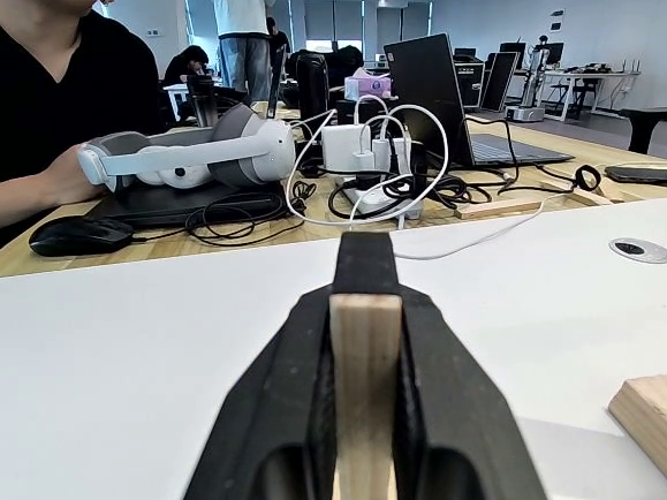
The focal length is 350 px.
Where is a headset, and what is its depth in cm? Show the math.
Pixel: (247, 152)
Edge pixels: (91, 182), (291, 134)
Span in the image = sqrt((291 - 91)^2 + (182 - 134)^2) = 206 px
Real span: about 27.7 cm
Distance from the camera = focal length * real span / span in the image = 350 * 27.7 / 206 = 47.1 cm
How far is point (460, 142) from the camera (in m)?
0.68
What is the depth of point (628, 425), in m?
0.20
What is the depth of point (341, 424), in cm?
7.9
